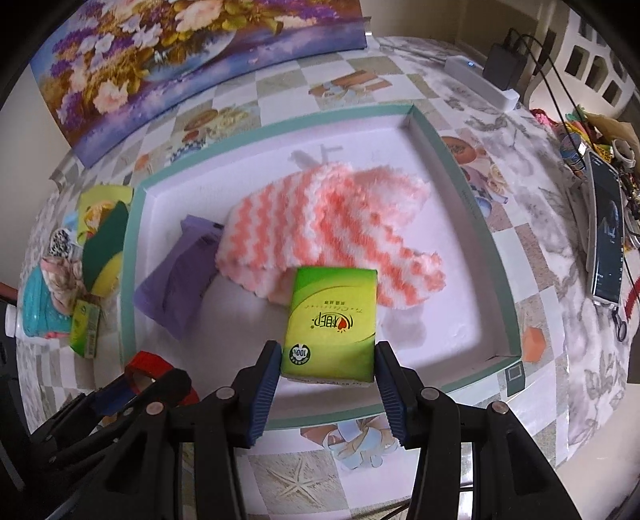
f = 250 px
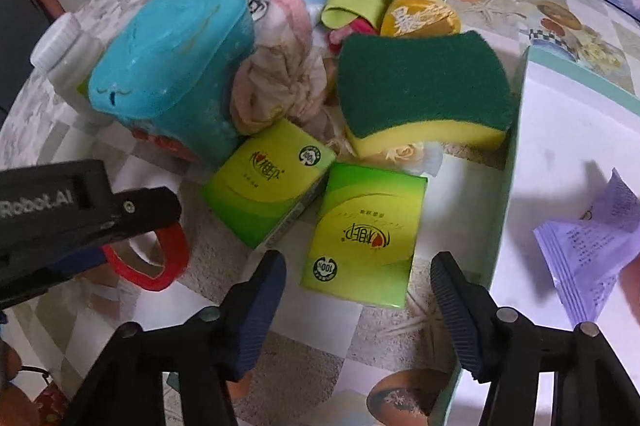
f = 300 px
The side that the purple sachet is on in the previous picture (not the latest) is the left.
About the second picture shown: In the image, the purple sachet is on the right.
